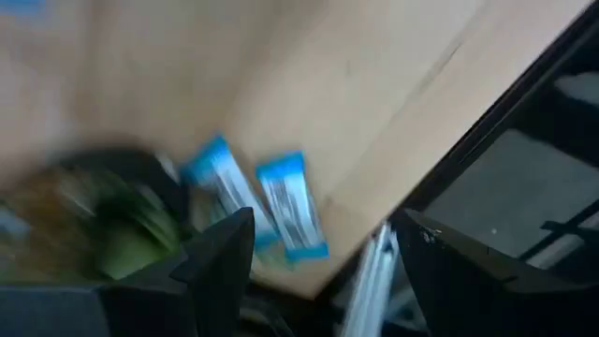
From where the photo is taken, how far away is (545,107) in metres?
0.193

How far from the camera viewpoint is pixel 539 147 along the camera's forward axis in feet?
0.689

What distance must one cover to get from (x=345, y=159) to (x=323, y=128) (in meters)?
0.029

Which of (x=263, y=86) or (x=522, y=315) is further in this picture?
(x=263, y=86)

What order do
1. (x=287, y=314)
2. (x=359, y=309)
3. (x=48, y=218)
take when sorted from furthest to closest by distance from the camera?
(x=287, y=314)
(x=359, y=309)
(x=48, y=218)

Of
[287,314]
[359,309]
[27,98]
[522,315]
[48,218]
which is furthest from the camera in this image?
[287,314]

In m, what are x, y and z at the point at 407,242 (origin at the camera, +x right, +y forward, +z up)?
(0.034, 0.097, -0.023)

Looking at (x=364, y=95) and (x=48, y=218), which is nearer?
(x=48, y=218)

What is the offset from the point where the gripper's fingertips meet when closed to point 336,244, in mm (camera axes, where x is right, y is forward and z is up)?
(19, 141, -42)

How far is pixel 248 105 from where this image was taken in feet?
0.594

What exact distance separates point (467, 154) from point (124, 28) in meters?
0.223

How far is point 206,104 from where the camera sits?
7.05 inches

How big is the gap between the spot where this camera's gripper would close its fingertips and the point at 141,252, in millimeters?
77

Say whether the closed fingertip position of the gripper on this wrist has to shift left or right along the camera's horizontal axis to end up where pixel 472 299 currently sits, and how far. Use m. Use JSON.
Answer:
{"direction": "right", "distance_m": 0.028}

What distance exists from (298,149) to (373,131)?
0.050 meters

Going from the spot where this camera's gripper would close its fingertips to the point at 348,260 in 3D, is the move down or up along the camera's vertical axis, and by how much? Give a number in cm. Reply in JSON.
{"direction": "down", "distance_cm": 5.9}

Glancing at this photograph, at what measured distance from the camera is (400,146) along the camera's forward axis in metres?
0.203

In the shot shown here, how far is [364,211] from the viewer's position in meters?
0.233

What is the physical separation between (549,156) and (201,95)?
24.2 centimetres

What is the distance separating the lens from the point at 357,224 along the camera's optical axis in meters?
0.240

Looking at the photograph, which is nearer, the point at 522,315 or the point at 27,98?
the point at 522,315

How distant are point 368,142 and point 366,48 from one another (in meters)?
0.060

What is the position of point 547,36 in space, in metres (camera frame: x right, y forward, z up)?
(0.139, 0.169, 0.076)

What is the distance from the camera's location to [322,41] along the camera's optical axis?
0.164 metres

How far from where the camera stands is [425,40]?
16.7 cm

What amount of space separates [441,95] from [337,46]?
72 millimetres

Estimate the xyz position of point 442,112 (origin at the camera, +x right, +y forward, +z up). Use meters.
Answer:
(0.089, 0.191, 0.037)
